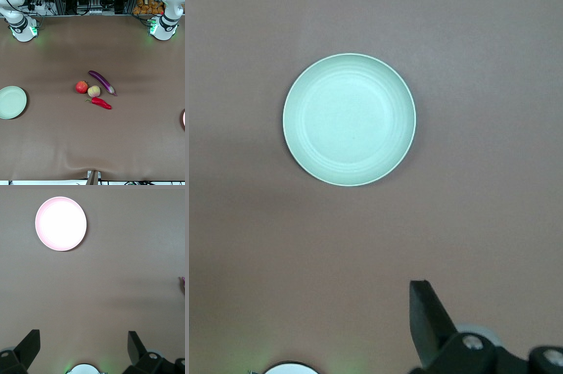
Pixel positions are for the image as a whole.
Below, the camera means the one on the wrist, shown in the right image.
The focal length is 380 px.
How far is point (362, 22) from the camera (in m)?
0.637
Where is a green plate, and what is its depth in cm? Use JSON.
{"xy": [349, 119], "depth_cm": 65.3}
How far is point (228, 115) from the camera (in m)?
0.667
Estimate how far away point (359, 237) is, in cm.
68.9
